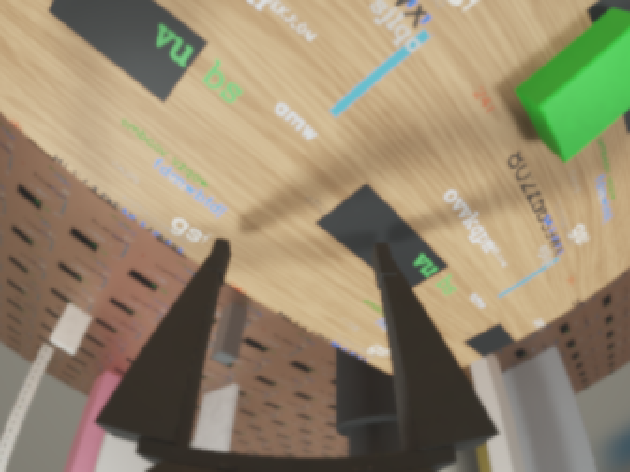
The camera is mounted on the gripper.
Query: What's the camera depth reading for the block at column 589, row 83?
Result: roughly 8.0 cm
Query: What's the camera depth reading for the spot at column 477, row 44?
Result: roughly 9.4 cm
Query: What's the camera depth reading for the spot at column 158, row 169?
Result: roughly 13.2 cm
Query: What's the camera depth reading for the spot at column 216, row 137?
Result: roughly 12.2 cm
